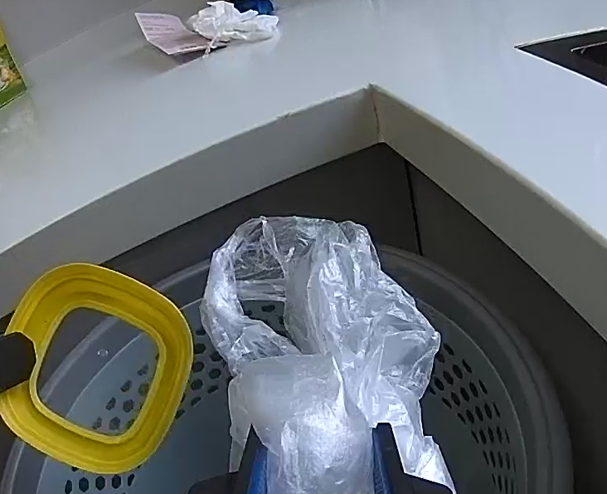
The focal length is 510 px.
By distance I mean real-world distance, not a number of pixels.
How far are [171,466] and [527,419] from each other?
0.251 m

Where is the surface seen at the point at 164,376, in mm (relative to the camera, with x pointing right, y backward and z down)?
(-52, -181, 47)

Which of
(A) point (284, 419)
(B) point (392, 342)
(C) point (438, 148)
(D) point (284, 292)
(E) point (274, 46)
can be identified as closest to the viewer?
(A) point (284, 419)

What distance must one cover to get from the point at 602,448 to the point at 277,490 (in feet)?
0.500

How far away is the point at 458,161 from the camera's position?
21.2 centimetres

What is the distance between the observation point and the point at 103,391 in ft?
0.911

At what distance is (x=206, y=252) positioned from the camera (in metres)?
0.301

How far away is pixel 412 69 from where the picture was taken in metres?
0.274

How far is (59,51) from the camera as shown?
2.279 ft

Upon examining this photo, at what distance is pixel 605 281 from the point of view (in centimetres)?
14.0

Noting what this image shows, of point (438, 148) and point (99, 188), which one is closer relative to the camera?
point (438, 148)

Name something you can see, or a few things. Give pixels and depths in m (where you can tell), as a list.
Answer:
- crumpled clear plastic bag (325, 365)
- round grey perforated waste bin (491, 390): 0.217 m

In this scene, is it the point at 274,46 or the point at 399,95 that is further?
the point at 274,46

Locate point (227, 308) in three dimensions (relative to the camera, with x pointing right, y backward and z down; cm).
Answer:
(-2.6, -17.1, 2.0)

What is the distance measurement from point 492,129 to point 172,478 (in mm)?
300

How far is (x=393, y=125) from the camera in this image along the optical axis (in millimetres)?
265

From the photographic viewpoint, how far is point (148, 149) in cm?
28.3

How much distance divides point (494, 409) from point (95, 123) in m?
0.340
